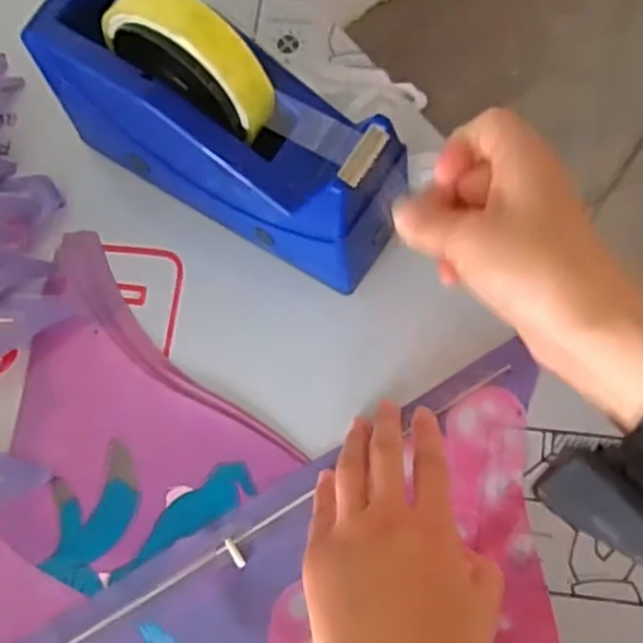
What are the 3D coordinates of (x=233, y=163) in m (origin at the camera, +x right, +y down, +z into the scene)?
(-0.045, -0.078, 0.380)

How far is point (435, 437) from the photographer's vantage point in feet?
1.230

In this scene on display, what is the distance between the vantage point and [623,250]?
1.102 metres

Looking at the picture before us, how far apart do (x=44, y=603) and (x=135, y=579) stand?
5.1cm

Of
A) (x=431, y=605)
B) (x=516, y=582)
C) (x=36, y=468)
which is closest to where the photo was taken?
(x=431, y=605)

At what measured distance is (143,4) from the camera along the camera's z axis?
35.9cm

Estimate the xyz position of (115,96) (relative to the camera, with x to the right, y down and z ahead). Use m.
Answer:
(-0.104, -0.111, 0.383)

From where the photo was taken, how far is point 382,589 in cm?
29.7

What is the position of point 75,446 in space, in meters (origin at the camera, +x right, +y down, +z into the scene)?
(-0.143, 0.074, 0.404)

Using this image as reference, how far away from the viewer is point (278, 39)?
1.645 ft

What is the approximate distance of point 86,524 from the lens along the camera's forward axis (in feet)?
1.281

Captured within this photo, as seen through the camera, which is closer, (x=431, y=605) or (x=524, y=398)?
(x=431, y=605)

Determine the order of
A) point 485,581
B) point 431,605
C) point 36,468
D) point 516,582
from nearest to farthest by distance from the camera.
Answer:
point 431,605
point 485,581
point 516,582
point 36,468

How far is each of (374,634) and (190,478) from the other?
0.158m

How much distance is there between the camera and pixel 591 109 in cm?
95.9

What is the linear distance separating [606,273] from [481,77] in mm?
827

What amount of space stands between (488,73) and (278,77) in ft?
2.397

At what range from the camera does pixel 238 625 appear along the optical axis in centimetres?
36.4

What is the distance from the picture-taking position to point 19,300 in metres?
0.434

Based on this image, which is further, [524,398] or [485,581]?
[524,398]

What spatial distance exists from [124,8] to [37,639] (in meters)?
0.326

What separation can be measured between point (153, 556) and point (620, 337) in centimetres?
26.8

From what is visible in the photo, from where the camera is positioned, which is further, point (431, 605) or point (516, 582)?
point (516, 582)
